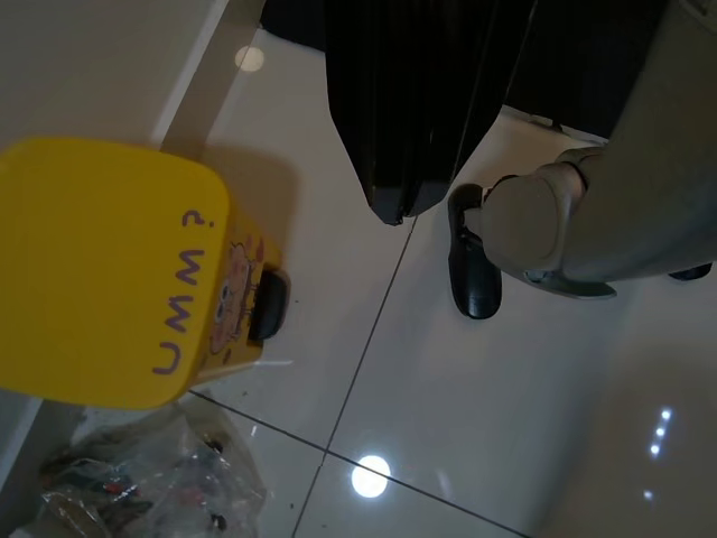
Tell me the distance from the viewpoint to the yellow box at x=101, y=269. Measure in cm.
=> 35.7 centimetres.
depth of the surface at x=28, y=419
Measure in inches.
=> 19.9 inches.
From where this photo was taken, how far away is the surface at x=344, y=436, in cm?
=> 60.9 centimetres.
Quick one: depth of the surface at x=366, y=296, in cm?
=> 62.8 centimetres.
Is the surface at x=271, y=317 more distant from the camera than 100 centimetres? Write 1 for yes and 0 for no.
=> 0
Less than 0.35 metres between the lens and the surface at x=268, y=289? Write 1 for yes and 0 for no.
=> 0
